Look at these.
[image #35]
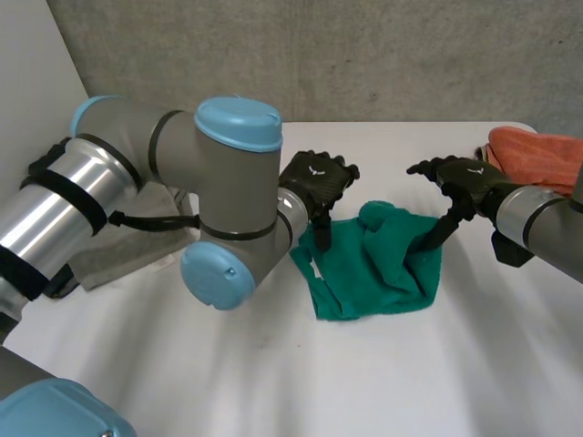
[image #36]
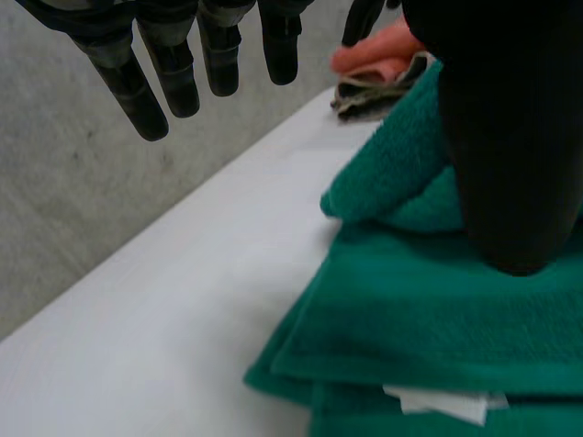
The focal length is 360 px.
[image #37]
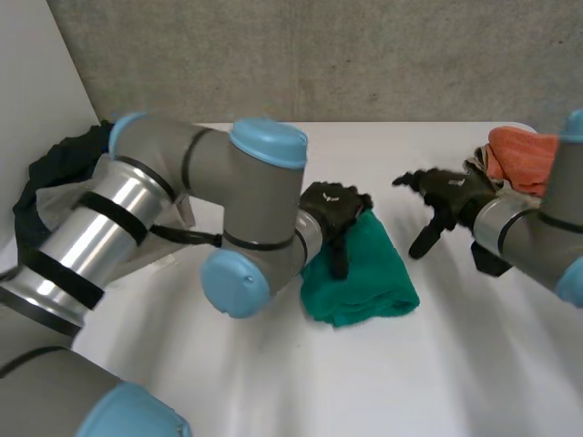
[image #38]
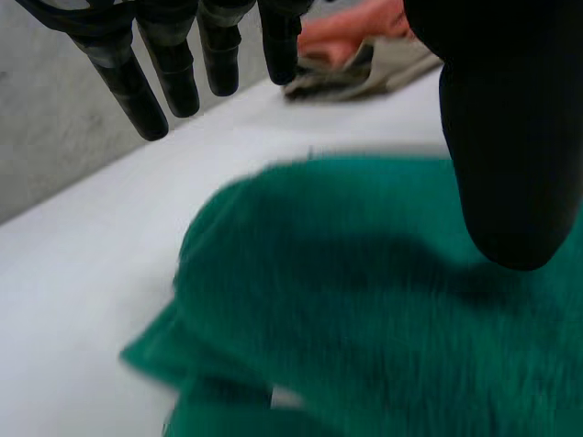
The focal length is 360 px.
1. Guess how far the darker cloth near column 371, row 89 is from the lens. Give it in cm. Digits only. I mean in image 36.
51.4
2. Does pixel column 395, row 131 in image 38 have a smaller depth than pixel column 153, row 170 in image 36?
yes
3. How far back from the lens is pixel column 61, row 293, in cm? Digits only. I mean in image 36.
53.0
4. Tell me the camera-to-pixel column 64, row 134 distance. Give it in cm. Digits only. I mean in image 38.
53.7
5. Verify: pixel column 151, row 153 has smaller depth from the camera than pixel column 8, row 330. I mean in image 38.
no
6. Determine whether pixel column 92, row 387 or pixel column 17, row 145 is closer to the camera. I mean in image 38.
pixel column 92, row 387
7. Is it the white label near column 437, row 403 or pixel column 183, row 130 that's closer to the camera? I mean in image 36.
white label near column 437, row 403
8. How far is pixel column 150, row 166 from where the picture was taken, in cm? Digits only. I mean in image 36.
60.3
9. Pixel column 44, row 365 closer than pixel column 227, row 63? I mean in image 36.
no
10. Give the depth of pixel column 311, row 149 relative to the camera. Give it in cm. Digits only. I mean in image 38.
38.5
